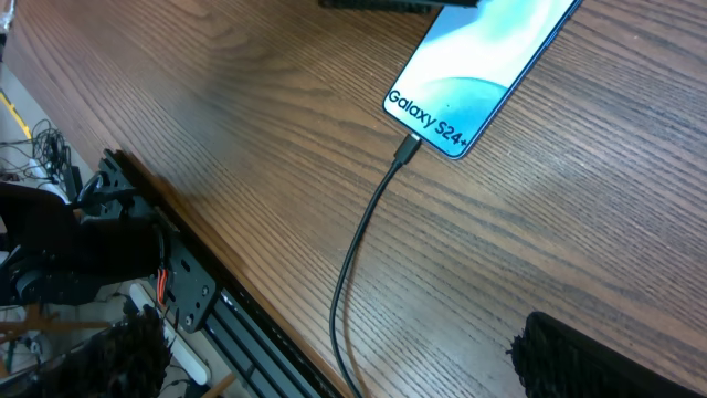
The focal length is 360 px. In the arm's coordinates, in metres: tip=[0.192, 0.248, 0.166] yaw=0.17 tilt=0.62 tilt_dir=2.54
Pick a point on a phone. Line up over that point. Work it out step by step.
Phone: at (484, 42)
Going straight down, the gripper lands at: (466, 245)
Error right in the image ≈ 0.013 m
Error up in the image ≈ 0.138 m
Image right, in the arm's axes = (cos(yaw), sin(yaw)) = (cos(0.17), sin(0.17)) = (0.986, 0.169)
Image up, in the arm's axes = (-sin(yaw), cos(yaw)) = (-0.169, 0.986)
Move = error right × image right + error up × image up = 0.013 × (0.986, 0.169) + 0.138 × (-0.169, 0.986) = (-0.011, 0.138) m
New position = tip + move = (0.192, 0.248) + (-0.011, 0.138) = (0.181, 0.386) m
Length of the move = √((-0.011)² + 0.138²) = 0.138 m
Lined up to begin with (within 0.02 m)? 0.138 ≥ 0.02, so no
